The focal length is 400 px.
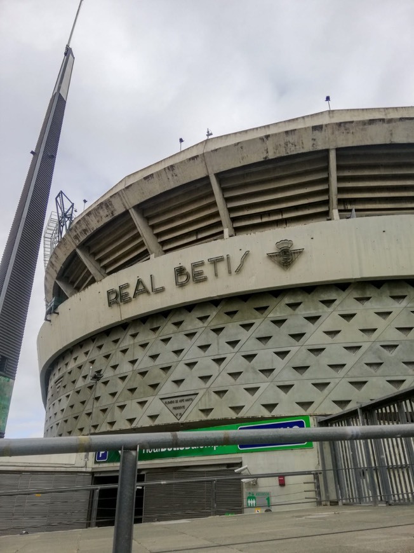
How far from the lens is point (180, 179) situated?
53.8 feet

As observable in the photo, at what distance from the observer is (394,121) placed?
14305 mm

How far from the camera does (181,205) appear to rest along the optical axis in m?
17.5

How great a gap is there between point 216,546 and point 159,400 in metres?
12.5

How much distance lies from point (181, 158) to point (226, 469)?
11.6 m

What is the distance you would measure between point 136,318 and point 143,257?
3977mm

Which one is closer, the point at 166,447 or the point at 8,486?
the point at 166,447

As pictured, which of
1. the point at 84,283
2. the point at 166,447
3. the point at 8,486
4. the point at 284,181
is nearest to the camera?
the point at 166,447

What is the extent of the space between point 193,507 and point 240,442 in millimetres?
12044

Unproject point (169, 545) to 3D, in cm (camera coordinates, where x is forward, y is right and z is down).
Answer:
(293, -28, 197)

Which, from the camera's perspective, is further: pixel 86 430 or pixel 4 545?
pixel 86 430

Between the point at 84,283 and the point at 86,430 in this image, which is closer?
the point at 86,430

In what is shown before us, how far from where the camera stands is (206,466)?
43.5ft

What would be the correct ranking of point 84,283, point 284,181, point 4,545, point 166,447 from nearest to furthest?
point 166,447 < point 4,545 < point 284,181 < point 84,283

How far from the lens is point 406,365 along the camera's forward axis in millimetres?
12922

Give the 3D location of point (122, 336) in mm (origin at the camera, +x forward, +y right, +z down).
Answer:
(17094, -3600, 2568)

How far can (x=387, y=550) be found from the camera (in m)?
2.25

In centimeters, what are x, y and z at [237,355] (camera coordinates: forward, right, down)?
(1421, 107, 279)

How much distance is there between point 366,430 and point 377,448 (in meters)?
5.10

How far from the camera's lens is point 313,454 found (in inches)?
475

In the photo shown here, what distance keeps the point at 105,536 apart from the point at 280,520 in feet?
6.30

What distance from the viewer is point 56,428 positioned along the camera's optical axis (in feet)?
62.9

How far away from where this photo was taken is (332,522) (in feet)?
12.5
